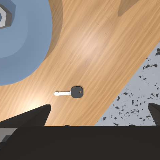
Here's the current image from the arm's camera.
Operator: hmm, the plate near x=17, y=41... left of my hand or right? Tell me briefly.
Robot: Easy: left.
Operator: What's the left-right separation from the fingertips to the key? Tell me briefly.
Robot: Maybe 0.046 m to the left.
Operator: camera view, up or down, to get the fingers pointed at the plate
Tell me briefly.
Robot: Looks like up.
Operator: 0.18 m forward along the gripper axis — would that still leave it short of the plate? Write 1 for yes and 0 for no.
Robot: 0
